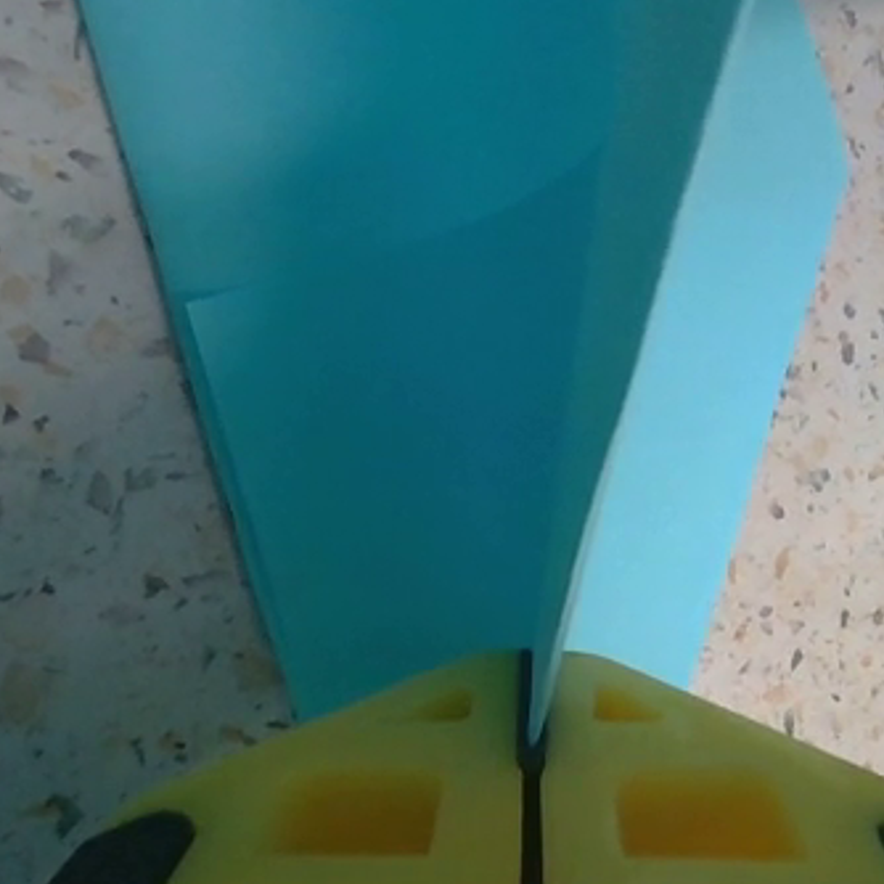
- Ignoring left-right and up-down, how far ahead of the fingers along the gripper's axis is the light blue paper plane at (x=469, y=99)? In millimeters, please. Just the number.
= 51
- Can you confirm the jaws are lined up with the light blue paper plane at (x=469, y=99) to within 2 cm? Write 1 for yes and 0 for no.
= 0
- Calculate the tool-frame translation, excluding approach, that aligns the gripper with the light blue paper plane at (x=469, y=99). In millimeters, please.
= left 8, up 42
